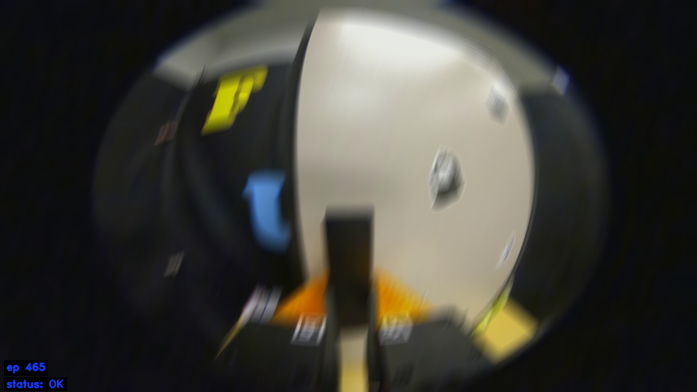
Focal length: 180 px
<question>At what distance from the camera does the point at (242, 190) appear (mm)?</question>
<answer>approx. 557mm</answer>
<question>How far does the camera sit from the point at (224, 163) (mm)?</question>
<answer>approx. 531mm</answer>
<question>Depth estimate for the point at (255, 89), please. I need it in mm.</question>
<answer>approx. 518mm</answer>
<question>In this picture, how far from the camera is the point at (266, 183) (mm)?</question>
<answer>approx. 555mm</answer>
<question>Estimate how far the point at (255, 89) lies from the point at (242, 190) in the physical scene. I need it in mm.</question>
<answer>approx. 497mm</answer>
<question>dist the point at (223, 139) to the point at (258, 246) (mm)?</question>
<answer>approx. 502mm</answer>
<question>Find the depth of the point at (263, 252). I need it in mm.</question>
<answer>approx. 590mm</answer>
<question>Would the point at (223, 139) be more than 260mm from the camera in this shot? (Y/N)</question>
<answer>Y</answer>
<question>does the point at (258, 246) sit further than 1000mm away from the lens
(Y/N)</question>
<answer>N</answer>
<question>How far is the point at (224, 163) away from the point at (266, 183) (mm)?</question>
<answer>approx. 213mm</answer>
